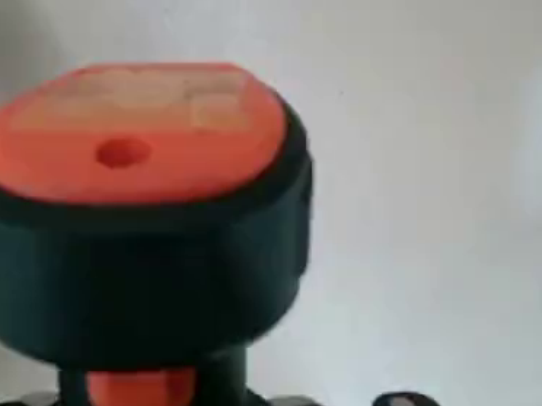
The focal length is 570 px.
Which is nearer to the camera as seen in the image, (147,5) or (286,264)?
(286,264)

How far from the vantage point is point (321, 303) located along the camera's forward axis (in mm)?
454

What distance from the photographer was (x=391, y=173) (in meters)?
0.383

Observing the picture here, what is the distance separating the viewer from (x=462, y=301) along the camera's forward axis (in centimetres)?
51.8

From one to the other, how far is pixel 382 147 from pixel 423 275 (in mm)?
151

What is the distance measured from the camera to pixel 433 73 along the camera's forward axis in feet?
1.116

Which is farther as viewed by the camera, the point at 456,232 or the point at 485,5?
the point at 456,232

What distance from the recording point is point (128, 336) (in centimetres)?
7.3

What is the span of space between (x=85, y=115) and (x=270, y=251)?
0.035 meters

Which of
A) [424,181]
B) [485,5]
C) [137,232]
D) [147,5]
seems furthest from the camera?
[424,181]

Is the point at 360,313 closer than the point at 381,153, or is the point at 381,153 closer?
the point at 381,153

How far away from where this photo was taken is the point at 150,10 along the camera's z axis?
258 mm

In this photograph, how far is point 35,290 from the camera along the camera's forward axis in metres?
0.070

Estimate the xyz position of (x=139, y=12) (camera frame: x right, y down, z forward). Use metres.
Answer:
(-0.062, -0.090, 0.257)

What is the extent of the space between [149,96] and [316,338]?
0.419m

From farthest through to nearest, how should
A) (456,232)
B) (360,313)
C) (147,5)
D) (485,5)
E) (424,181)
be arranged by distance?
(360,313) > (456,232) > (424,181) > (485,5) > (147,5)

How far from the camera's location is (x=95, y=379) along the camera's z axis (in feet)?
0.288

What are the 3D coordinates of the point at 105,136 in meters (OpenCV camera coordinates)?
(-0.024, -0.010, 0.078)

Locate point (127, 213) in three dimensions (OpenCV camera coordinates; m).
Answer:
(-0.018, 0.001, 0.070)

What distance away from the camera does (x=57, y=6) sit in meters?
0.242

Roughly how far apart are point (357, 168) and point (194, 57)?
13.9cm

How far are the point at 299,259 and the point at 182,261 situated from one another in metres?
0.022

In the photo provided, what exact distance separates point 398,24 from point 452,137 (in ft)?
0.330
